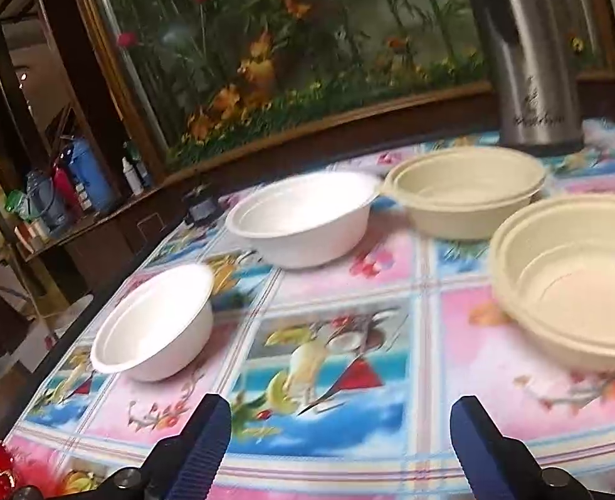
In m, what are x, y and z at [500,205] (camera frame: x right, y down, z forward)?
(0.140, -0.036, 0.258)

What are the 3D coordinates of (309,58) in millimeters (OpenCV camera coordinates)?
(-5, -675, 1244)

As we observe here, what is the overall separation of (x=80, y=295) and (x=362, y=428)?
2.283 meters

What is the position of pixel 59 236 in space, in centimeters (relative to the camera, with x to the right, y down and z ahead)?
(-123.1, -10.7, 163.4)

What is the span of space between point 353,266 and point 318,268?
0.038m

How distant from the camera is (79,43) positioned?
4.499ft

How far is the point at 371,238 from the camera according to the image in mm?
376

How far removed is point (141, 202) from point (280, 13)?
924mm

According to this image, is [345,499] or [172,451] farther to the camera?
[345,499]

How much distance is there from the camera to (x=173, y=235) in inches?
26.10

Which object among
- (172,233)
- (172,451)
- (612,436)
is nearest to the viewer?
(172,451)

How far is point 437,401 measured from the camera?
7.35 inches

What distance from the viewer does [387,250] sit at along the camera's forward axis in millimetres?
344

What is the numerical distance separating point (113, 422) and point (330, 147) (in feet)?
3.834

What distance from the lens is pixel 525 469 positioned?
0.214 feet

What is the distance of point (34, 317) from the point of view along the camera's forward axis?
3.335 metres

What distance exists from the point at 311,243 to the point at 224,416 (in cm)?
22.4

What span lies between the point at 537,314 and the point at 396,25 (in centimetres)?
128.1

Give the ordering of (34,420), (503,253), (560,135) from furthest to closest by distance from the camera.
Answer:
1. (560,135)
2. (34,420)
3. (503,253)

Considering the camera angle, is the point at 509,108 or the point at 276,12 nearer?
the point at 509,108

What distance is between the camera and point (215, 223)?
0.622 m

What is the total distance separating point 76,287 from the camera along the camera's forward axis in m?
1.991
